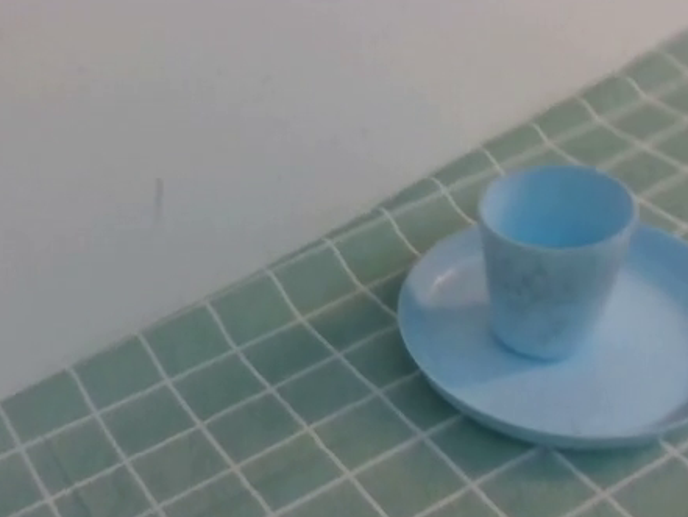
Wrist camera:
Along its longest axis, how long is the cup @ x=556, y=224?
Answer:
About 10.3 centimetres, I think.
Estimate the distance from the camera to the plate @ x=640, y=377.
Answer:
50.4 centimetres, roughly.
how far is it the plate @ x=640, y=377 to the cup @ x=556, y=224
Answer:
Straight line: 9.3 centimetres.
